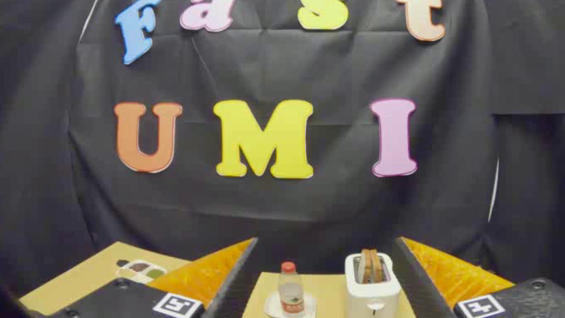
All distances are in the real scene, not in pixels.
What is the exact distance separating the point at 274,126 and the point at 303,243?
1.599 ft

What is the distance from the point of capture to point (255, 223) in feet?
3.138

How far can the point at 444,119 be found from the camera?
0.815m

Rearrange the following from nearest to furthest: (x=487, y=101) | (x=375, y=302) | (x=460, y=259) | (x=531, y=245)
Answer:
(x=375, y=302), (x=531, y=245), (x=487, y=101), (x=460, y=259)

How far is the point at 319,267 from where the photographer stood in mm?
947

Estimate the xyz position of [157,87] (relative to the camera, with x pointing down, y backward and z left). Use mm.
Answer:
(-291, -931, 498)

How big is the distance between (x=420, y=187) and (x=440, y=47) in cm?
59.5

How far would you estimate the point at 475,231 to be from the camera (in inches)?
31.77

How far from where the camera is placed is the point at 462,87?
2.508 ft

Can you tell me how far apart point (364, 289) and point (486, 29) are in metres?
1.073

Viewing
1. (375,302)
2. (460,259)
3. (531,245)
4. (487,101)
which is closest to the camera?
(375,302)

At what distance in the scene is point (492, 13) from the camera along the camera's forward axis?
61.3 centimetres

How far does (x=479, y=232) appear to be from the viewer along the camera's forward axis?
31.55 inches

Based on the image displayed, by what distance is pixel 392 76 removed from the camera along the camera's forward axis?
2.733 feet

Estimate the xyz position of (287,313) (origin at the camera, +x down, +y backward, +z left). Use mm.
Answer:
(464, -590, 11)

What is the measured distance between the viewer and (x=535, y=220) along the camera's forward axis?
1.779 ft

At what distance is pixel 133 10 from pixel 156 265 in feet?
3.909

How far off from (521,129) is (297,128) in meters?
0.773

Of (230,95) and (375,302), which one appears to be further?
(230,95)

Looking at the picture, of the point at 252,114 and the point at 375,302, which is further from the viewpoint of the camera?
the point at 252,114

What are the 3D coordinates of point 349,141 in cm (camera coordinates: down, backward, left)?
(-6.4, -88.0, -22.4)

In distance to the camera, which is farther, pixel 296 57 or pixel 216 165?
pixel 216 165

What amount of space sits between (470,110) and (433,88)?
0.550 feet
